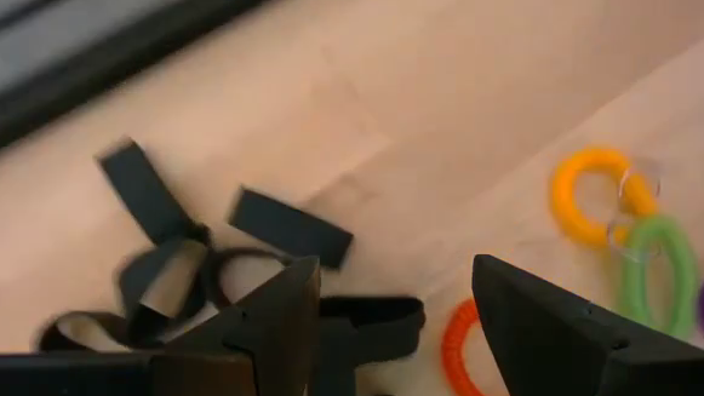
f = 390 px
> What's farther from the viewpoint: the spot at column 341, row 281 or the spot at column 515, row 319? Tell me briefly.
The farther one is the spot at column 341, row 281.
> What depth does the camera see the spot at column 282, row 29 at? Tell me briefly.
It's about 223 millimeters away.
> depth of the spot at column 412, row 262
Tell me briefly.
Depth: 189 millimeters.
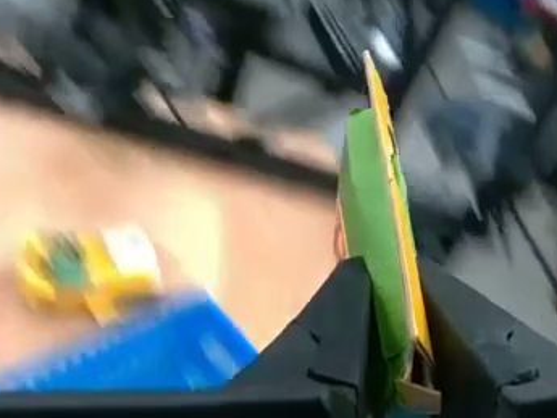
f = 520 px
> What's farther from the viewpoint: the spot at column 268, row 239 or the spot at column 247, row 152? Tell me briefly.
The farther one is the spot at column 247, row 152.
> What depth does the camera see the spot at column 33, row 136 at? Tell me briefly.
It's about 679 millimeters away.
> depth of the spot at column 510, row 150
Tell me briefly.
Depth: 785 millimeters.
